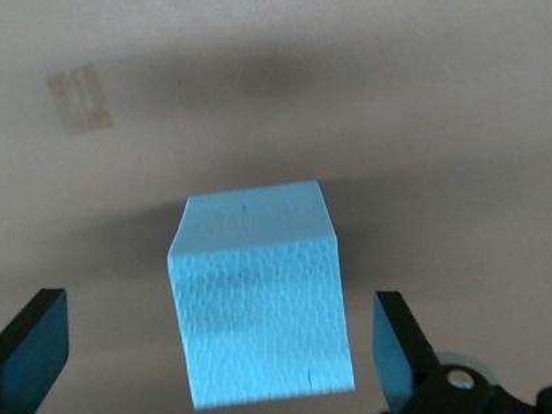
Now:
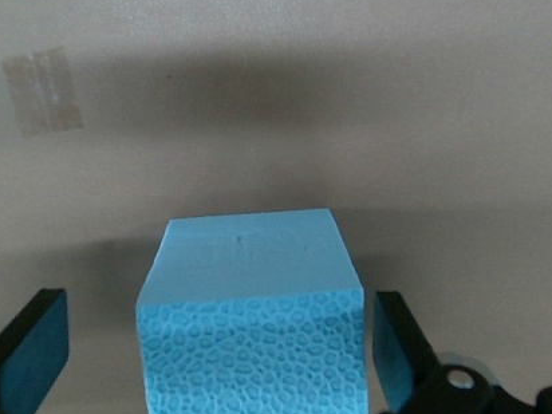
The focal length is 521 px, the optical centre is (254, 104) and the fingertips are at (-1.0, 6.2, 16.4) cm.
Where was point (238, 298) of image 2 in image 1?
[243, 248]
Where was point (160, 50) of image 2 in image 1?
[171, 58]
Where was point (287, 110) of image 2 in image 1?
[283, 95]
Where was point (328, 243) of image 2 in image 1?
[313, 206]
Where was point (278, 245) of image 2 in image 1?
[277, 208]
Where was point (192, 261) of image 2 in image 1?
[208, 226]
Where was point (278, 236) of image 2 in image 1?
[274, 204]
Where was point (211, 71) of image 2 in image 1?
[215, 71]
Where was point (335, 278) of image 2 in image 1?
[317, 230]
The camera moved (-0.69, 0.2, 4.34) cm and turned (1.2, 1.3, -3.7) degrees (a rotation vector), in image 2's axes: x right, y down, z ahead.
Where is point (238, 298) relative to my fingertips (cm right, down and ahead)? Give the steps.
Match in image 1: (243, 248)
Lens distortion: small
Without the rotation = (243, 248) rotated by (-1.2, -1.3, 3.7) degrees = (221, 259)
Disparity in y = 259 - 298 = -39 px
Pixels from centre = 259 - 104 = 155 px
Depth = (focal length * move down - pixels from centre * move ahead) / disparity = (521 * 0.2 - 155 * 4.34) / (-39) = (104.2 - 672.7) / (-39) = -568.5 / (-39) = 14.6 cm
Right of the camera = (x - centre x) * depth / focal length = (238 - 254) * 14.6 / 521 = -0.4 cm
Down from the camera = (y - centre y) * depth / focal length = (298 - 104) * 14.6 / 521 = 5.4 cm
From the fingertips = (right, down, depth) - fingertips = (-0.4, 5.4, 14.6) - (-1.0, 6.2, 16.4) = (0.6, -0.8, -1.8) cm
Between the fingers? yes
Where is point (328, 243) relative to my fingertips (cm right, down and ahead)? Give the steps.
Match in image 1: (313, 206)
Lens distortion: small
Without the rotation = (313, 206) rotated by (-1.2, -1.3, 3.7) degrees = (294, 220)
Disparity in x = 294 - 328 = -34 px
Pixels from centre = 294 - 254 = 40 px
Depth = (focal length * move right - pixels from centre * move ahead) / disparity = (521 * (-0.69) - 40 * 4.34) / (-34) = (-359.49 - 173.6) / (-34) = -533.09 / (-34) = 15.7 cm
Right of the camera = (x - centre x) * depth / focal length = (328 - 254) * 15.7 / 521 = 2.2 cm
Down from the camera = (y - centre y) * depth / focal length = (243 - 104) * 15.7 / 521 = 4.2 cm
From the fingertips = (right, down, depth) - fingertips = (2.2, 4.2, 15.7) - (-1.0, 6.2, 16.4) = (3.2, -2.0, -0.7) cm
Between the fingers? no
